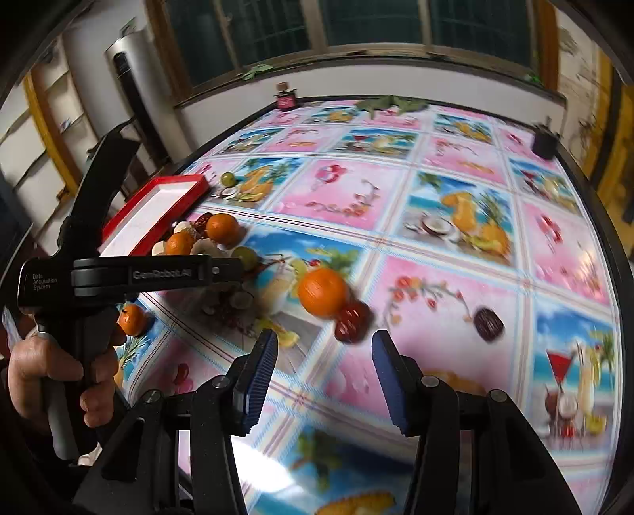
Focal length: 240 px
Depth reading at the surface at (446, 189) in centimeters? Answer: roughly 25.4 centimetres
Depth comparison between the surface at (196, 237) and the surface at (339, 397): which is farther? Answer: the surface at (196, 237)
Guess how far the surface at (232, 391) is from the lens. (Unit: centimeters) Answer: roughly 7.1 centimetres
the camera and the surface at (132, 239) more than 60 centimetres apart? Answer: no
Where along the depth axis is the surface at (317, 367), counting from the camera in centimeters? Answer: roughly 16.0 centimetres
I want to know how far the surface at (478, 225) is from the camera. (Unit: centimeters) Answer: roughly 21.4 centimetres
Please determine how far apart the surface at (478, 225) and the surface at (317, 367) are. (Unit: centimeters) Answer: roughly 20.8 centimetres
distance from the surface at (339, 397) to the surface at (446, 189) in centimeters? Answer: roughly 25.3 centimetres
